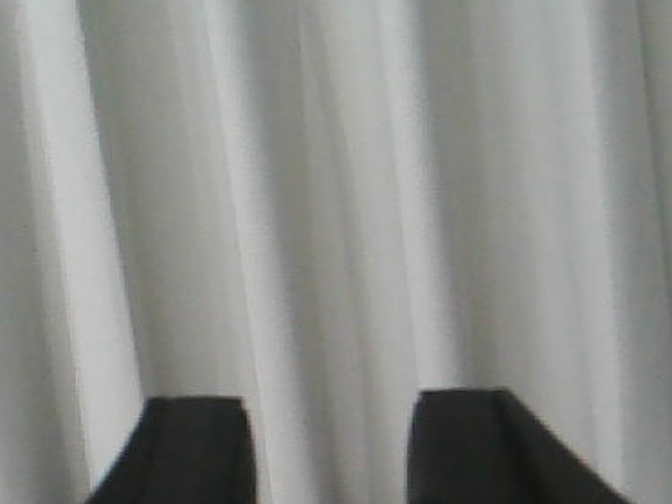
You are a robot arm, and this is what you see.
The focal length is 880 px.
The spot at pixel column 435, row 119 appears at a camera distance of 0.685 m.
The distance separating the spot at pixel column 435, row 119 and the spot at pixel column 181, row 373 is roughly 0.311 m.
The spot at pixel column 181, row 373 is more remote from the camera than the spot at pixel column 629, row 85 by 0.107 m.
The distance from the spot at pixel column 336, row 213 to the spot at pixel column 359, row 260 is 0.043 m.
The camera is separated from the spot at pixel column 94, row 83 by 0.697 m.
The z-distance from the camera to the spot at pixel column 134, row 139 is 0.725 m.
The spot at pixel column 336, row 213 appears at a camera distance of 0.722 m.
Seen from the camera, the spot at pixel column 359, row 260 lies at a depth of 0.728 m.
